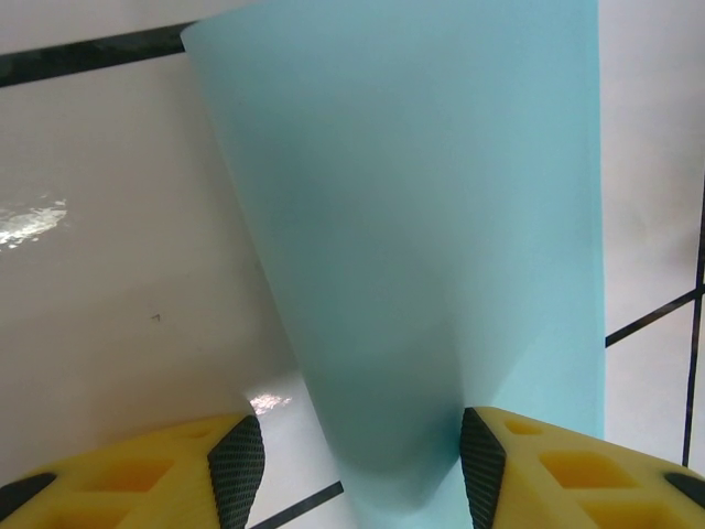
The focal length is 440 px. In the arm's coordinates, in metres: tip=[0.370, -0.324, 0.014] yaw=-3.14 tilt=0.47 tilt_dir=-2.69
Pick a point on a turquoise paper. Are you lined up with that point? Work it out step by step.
Turquoise paper: pixel (410, 142)
Going straight down, the gripper lands at: (350, 416)
Error right in the picture ≈ 0.012 m
Error up in the picture ≈ 0.059 m
Picture right, in the arm's axes = (cos(yaw), sin(yaw)) = (cos(-3.14), sin(-3.14)) = (-1.000, -0.002)
Picture up, in the arm's axes = (-sin(yaw), cos(yaw)) = (0.002, -1.000)
Move = error right × picture right + error up × picture up = 0.012 × (-1.000, -0.002) + 0.059 × (0.002, -1.000) = (-0.012, -0.059) m
Goal = tip + move = (0.370, -0.324) + (-0.012, -0.059) = (0.358, -0.383) m
Length of the move = √((-0.012)² + (-0.059)²) = 0.060 m
Lined up (within 0.02 m)? 0.060 ≥ 0.02, so no
